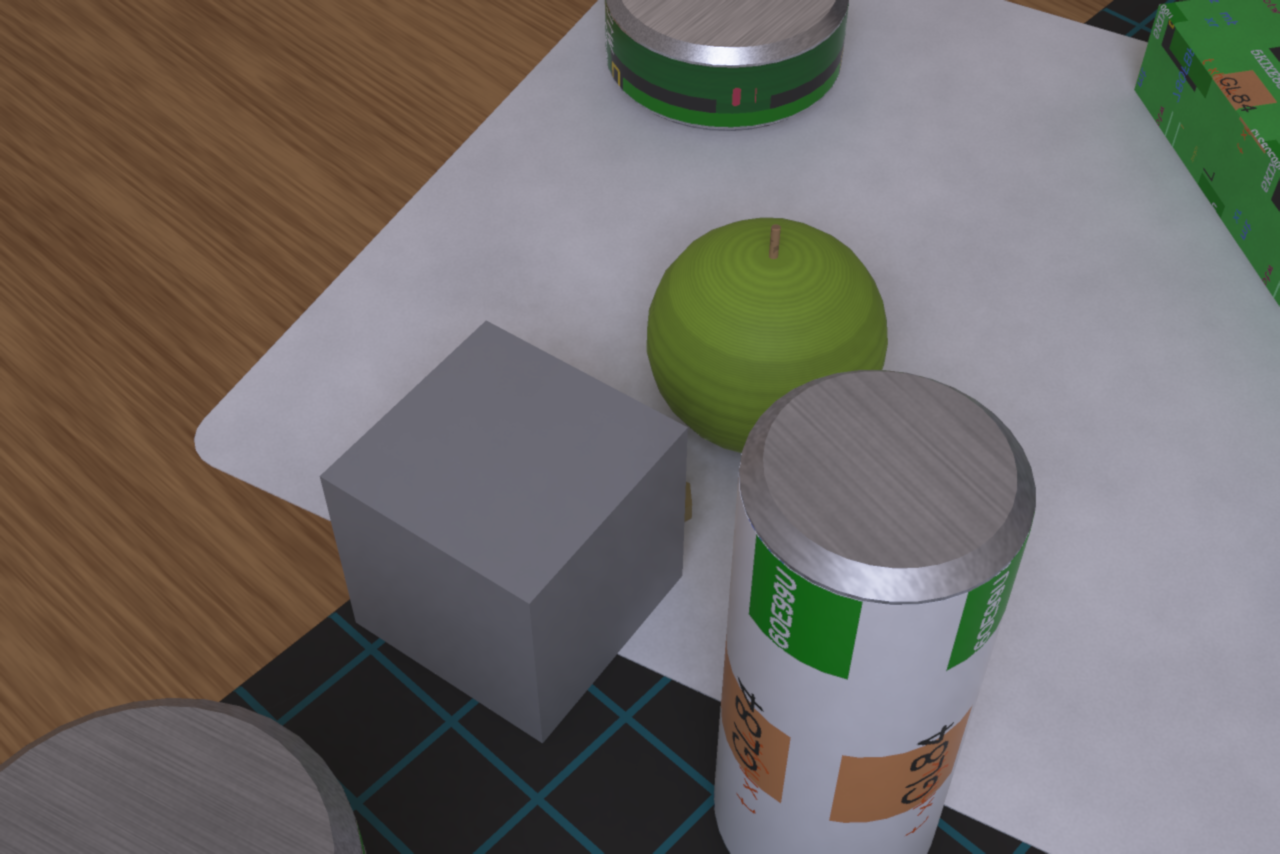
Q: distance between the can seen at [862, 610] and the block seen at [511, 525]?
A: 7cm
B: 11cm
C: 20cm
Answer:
B
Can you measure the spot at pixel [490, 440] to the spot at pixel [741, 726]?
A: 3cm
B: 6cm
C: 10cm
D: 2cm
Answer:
C
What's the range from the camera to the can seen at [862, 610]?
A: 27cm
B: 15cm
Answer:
A
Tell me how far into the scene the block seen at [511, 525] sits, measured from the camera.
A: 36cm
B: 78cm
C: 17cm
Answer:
A
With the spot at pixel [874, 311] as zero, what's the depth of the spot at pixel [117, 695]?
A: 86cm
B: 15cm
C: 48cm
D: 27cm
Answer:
A
